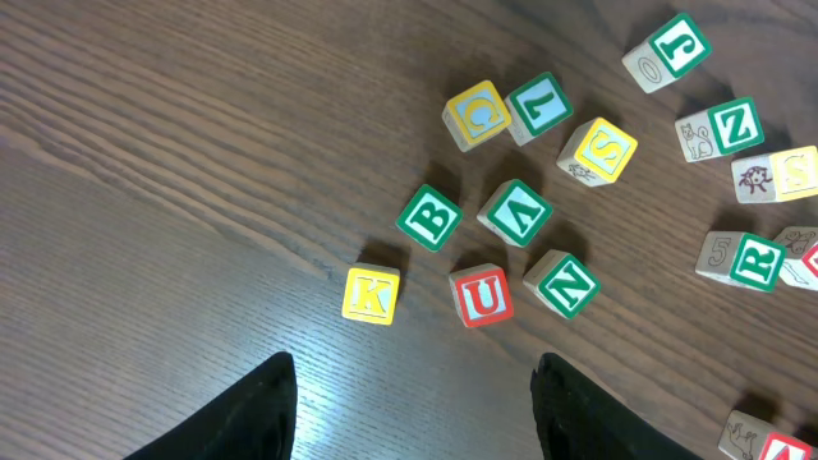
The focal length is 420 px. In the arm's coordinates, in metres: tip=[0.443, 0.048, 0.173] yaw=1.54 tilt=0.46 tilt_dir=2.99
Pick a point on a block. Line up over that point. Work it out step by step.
Block: at (515, 212)
Spot straight below the gripper: (395, 289)
Error right in the picture ≈ 0.070 m
Error up in the picture ≈ 0.045 m
Picture right, in the arm's axes = (cos(yaw), sin(yaw)) = (cos(1.54), sin(1.54)) = (0.031, 1.000)
Picture up, in the arm's axes = (-sin(yaw), cos(yaw)) = (-1.000, 0.031)
Move = error right × picture right + error up × picture up = 0.070 × (0.031, 1.000) + 0.045 × (-1.000, 0.031) = (-0.043, 0.071) m
Goal = tip + move = (0.443, 0.048) + (-0.043, 0.071) = (0.400, 0.119) m
Length of the move = √((-0.043)² + 0.071²) = 0.083 m
Lined up before moving (within 0.02 m)? 0.083 ≥ 0.02, so no
